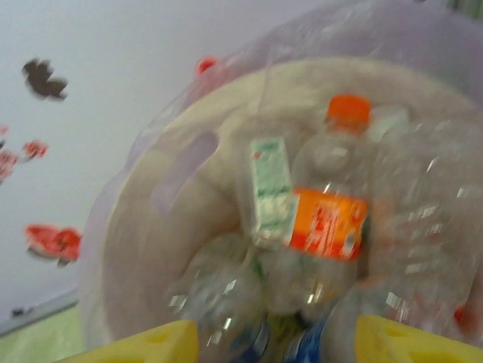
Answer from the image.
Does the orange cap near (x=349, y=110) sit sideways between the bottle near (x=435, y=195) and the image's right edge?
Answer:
no
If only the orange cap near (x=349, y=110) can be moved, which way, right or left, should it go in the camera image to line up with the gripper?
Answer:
left
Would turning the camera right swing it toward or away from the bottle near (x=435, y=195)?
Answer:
toward
